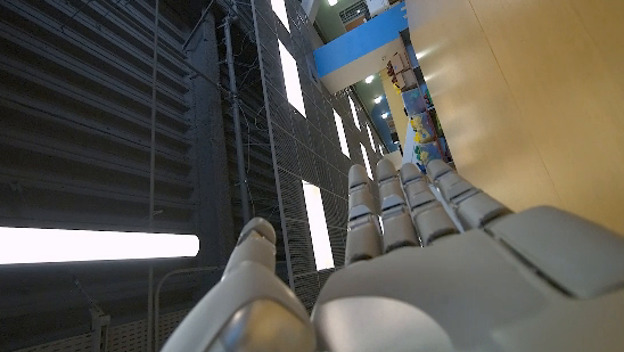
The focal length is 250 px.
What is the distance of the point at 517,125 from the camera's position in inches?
16.80

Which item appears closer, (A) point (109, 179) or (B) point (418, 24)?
(B) point (418, 24)

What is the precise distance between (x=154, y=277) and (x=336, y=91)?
20.322 feet

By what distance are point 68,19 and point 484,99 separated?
4.130m

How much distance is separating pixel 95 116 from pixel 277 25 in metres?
3.315

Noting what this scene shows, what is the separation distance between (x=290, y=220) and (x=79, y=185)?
2.114 m

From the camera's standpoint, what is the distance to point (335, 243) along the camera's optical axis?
4.333 metres

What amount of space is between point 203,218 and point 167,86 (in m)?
1.983

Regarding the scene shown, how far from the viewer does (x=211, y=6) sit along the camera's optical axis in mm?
4849

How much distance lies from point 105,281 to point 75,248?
2.933 feet

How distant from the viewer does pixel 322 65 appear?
6.631 meters

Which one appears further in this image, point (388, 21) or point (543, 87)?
point (388, 21)

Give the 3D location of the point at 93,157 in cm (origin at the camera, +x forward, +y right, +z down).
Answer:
(280.0, -224.3, -16.9)

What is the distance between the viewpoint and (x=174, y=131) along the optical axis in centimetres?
404.2

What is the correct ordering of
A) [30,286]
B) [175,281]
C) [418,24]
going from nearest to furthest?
[418,24]
[30,286]
[175,281]

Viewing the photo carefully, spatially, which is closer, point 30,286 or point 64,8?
point 30,286

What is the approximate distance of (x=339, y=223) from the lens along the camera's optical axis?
473.7 cm

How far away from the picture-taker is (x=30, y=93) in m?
2.526

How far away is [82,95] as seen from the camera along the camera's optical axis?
9.358 feet

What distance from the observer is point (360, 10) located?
6865 millimetres

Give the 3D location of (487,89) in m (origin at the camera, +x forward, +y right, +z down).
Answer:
(0.516, 0.377, -0.170)

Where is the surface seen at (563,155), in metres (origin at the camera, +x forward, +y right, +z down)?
(0.316, 0.339, -0.025)

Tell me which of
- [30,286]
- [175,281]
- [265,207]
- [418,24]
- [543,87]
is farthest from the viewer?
[265,207]
